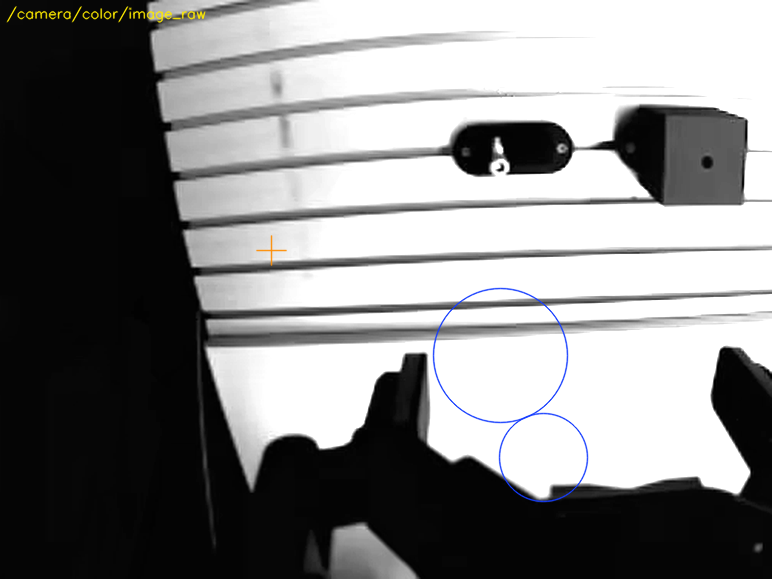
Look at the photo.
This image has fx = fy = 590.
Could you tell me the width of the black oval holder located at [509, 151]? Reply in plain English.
I'd say 46 mm.
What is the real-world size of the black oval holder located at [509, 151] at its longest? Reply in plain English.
105 mm end to end.
